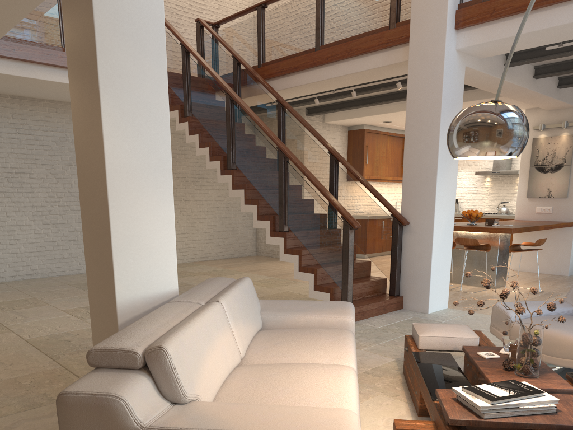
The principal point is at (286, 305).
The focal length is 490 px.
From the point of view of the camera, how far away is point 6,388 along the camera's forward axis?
348 centimetres

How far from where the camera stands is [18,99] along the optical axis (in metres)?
7.58

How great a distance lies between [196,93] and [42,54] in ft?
6.56

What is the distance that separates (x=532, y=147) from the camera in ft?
27.7

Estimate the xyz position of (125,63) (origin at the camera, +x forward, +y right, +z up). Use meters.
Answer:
(2.86, -0.94, 1.42)

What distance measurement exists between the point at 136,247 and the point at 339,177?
3805 mm

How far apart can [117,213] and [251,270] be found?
242 inches

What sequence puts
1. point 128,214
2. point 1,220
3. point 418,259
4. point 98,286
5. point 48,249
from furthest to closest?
1. point 48,249
2. point 1,220
3. point 418,259
4. point 98,286
5. point 128,214

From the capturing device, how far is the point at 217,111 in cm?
647

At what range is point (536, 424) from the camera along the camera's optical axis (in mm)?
2093

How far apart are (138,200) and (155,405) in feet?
5.25

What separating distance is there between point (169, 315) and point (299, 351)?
85 cm

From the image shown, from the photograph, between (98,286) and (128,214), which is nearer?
(128,214)

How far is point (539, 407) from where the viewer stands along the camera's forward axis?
7.13 ft

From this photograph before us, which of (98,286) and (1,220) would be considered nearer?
(98,286)

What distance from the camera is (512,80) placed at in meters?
6.20

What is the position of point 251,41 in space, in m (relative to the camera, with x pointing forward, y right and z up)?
(7.52, -0.54, 4.08)

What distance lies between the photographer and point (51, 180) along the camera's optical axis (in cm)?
808

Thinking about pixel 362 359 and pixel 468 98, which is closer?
pixel 362 359

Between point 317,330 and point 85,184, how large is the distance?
1795mm

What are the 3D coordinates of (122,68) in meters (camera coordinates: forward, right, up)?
(2.85, -0.96, 1.39)

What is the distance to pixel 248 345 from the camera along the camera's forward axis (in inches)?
122

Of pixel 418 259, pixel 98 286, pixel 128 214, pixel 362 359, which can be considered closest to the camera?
pixel 128 214
